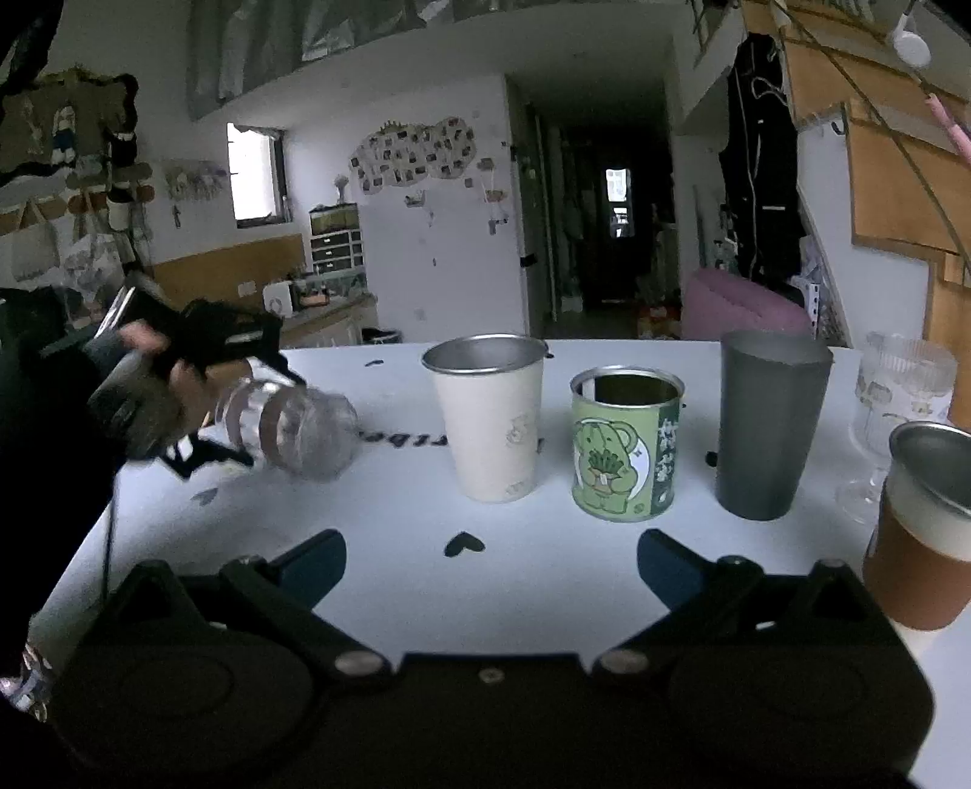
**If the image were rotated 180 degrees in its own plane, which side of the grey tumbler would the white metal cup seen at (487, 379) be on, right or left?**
Right.

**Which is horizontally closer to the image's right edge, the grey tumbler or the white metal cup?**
The grey tumbler.

